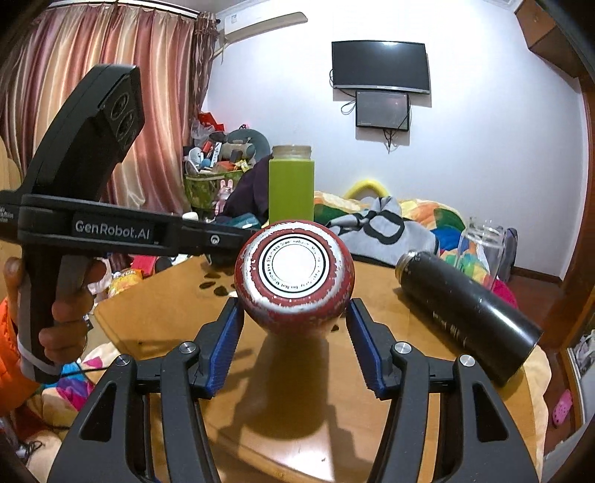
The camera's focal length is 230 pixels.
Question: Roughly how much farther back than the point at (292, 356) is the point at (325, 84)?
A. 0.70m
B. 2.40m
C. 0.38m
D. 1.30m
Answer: D.

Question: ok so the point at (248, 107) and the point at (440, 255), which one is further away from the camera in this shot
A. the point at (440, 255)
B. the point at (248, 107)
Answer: B.

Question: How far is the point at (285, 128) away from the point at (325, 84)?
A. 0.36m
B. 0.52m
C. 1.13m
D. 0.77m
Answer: B.

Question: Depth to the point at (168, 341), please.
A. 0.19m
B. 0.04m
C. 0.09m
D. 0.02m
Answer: A.

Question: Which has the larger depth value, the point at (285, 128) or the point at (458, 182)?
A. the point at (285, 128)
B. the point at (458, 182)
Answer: A.

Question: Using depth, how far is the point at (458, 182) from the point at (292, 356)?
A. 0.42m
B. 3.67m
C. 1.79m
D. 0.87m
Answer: C.

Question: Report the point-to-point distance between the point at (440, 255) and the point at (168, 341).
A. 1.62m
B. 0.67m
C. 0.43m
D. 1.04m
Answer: B.

